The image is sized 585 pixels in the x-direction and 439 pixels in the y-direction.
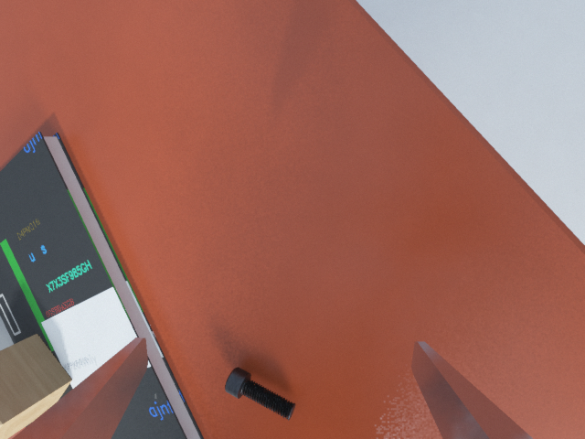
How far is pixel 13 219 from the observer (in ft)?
0.679

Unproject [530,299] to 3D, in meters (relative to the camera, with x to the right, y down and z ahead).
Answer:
(0.081, 0.027, 0.113)

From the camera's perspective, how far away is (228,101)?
0.144 metres

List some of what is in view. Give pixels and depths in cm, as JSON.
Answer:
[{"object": "book", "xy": [76, 287], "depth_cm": 19.5}, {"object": "cube", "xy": [28, 383], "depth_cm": 20.0}, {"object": "bolt", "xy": [257, 392], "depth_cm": 15.8}]

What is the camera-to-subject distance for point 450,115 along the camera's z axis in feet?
0.367

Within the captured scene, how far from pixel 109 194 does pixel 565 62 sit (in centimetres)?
83.6

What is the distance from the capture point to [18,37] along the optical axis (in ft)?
0.616

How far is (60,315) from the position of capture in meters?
0.207

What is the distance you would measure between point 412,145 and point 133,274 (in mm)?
161

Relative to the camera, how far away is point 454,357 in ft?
0.417

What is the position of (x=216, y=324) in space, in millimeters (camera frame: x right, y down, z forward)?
(-40, 54, 172)

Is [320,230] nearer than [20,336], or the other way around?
[320,230]

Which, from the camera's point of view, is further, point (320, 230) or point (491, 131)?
point (491, 131)

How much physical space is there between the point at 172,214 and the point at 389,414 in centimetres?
13.7

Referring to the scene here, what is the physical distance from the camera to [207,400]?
0.185m

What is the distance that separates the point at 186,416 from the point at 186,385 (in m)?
0.018

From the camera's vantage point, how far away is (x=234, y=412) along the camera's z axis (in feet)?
0.586

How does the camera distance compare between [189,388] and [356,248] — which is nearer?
[356,248]
